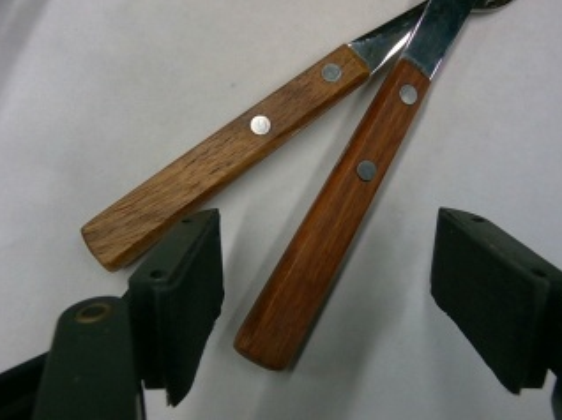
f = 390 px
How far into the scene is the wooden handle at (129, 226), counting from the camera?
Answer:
11.0 cm
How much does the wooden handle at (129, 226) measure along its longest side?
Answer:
9.7 cm
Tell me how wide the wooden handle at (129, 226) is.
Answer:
1.4 cm
